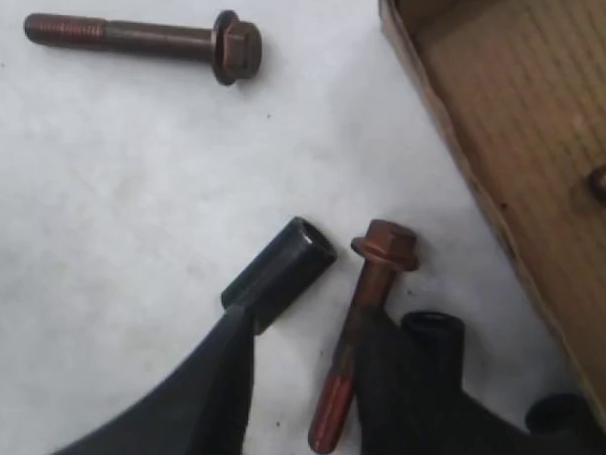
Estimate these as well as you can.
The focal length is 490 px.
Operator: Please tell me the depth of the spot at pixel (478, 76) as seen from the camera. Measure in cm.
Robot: Approx. 13.9 centimetres.
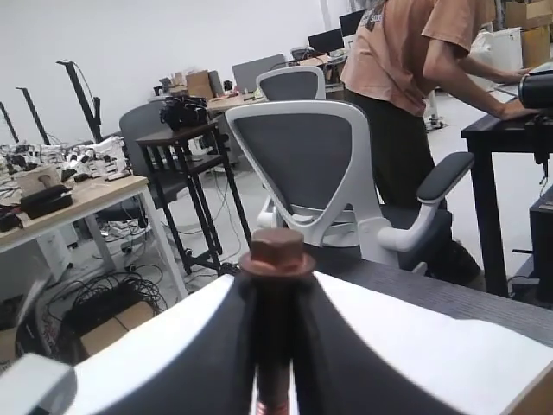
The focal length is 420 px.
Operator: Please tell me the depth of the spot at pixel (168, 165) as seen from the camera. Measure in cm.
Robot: Approx. 224.3 centimetres.
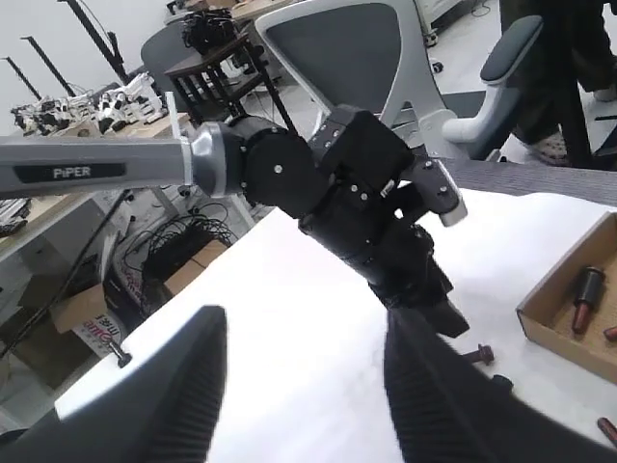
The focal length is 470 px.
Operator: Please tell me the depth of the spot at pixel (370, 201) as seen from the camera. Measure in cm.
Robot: Approx. 38.1 centimetres.
